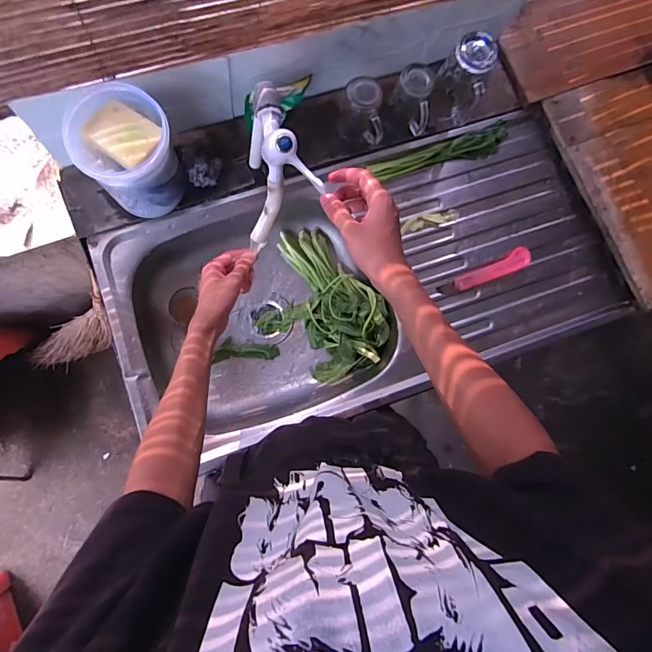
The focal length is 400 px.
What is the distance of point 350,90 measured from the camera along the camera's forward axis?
0.640 meters

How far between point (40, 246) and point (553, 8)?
1.164 metres

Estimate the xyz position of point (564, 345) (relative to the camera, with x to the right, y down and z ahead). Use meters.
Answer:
(0.944, 0.069, 1.716)

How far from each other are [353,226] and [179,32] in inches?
19.08

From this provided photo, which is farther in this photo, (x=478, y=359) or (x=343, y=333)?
(x=343, y=333)

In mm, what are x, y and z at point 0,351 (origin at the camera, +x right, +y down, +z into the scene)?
(-988, 73, 1139)

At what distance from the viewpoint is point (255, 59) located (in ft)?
1.928

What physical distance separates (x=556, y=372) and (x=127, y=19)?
182.3 centimetres

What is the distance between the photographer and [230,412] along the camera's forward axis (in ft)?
2.494

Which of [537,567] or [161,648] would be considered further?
[537,567]

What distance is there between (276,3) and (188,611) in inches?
31.62

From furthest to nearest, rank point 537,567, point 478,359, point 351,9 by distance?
1. point 351,9
2. point 478,359
3. point 537,567

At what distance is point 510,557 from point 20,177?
80.73 inches

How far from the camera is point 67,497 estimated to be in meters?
1.399

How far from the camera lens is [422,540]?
32.7 centimetres

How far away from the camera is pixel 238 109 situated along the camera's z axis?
2.227ft

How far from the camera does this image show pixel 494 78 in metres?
0.785

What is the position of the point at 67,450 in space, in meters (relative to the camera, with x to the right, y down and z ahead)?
(-0.941, 0.445, 1.399)

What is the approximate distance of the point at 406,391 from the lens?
0.680 meters

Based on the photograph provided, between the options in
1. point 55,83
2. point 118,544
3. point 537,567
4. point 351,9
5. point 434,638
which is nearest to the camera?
point 434,638

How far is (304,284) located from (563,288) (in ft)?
1.544

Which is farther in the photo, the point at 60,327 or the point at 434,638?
the point at 60,327

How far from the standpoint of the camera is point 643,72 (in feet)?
2.556
